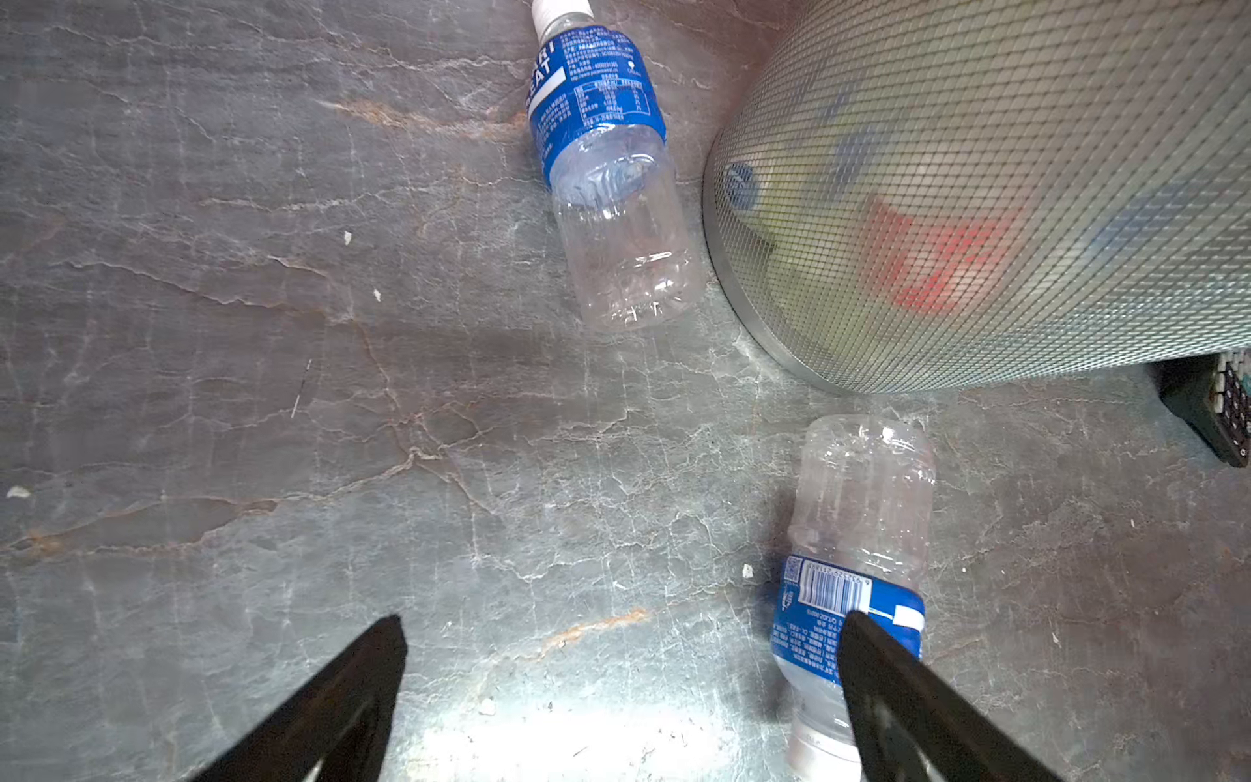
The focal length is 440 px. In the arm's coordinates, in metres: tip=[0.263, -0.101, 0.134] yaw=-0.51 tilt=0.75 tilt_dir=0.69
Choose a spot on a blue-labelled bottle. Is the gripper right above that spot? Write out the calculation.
Blue-labelled bottle: at (860, 501)
Where the gripper would land: (537, 557)
Error right in the image ≈ 0.145 m
Error up in the image ≈ 0.024 m
Image right, in the arm's axes = (cos(yaw), sin(yaw)) = (cos(-0.51), sin(-0.51)) = (0.873, -0.488)
Image up, in the arm's axes = (-sin(yaw), cos(yaw)) = (0.488, 0.873)
Move = error right * image right + error up * image up = 0.145 * (0.873, -0.488) + 0.024 * (0.488, 0.873) = (0.138, -0.050) m
Target = tip + move = (0.263, -0.101) + (0.138, -0.050) = (0.401, -0.151) m
Distance to move = sqrt(0.138^2 + (-0.050)^2) = 0.147 m
Lined up (within 0.02 m)? 0.147 >= 0.02, so no
